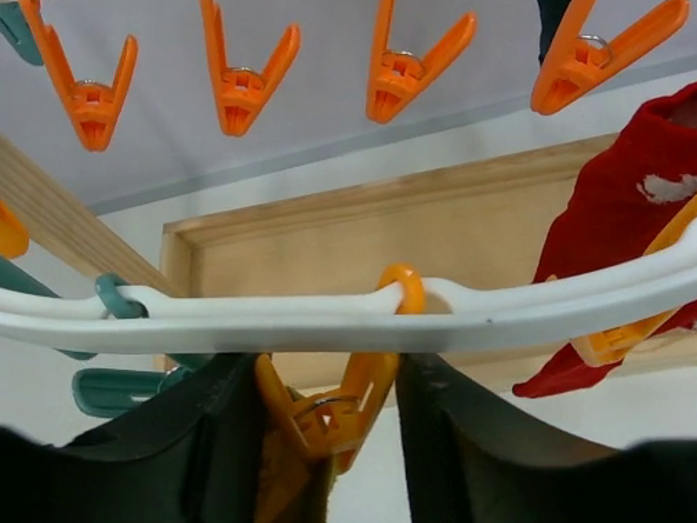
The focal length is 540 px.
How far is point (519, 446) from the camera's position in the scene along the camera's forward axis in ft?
0.23

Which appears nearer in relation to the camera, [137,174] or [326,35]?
[326,35]

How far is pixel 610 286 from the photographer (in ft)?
0.35

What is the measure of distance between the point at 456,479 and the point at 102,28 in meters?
0.58

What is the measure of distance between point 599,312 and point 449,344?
0.03m

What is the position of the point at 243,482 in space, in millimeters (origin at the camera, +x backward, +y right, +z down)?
(-103, -20, 43)

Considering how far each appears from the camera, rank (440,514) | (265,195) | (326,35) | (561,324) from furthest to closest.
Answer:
(265,195) → (326,35) → (561,324) → (440,514)

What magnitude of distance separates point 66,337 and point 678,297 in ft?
0.42

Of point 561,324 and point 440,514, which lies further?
point 561,324

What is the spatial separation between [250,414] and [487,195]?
542 millimetres

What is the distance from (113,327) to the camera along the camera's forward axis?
0.11 metres

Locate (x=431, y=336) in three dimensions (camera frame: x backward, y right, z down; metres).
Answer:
(-0.111, 0.017, 0.015)

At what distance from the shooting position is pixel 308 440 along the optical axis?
131 mm

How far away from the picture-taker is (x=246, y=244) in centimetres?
65.1

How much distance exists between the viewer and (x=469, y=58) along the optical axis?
2.041 feet

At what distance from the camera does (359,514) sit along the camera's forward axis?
0.50 meters

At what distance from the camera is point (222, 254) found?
2.138ft
